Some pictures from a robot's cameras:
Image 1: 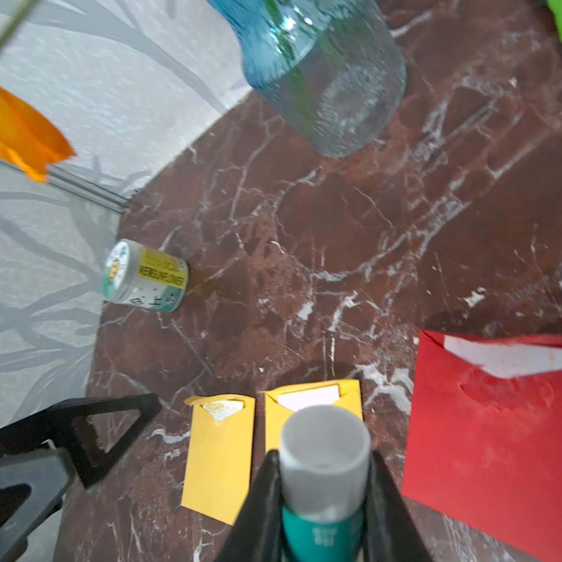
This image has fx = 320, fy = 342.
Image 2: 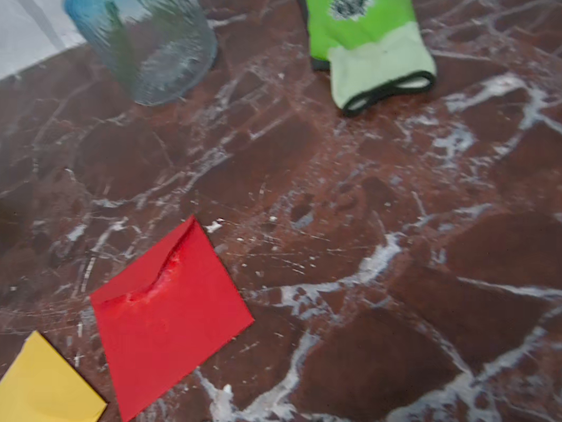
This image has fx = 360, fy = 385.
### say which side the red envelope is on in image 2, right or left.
Left

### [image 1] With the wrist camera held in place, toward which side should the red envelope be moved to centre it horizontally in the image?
Left

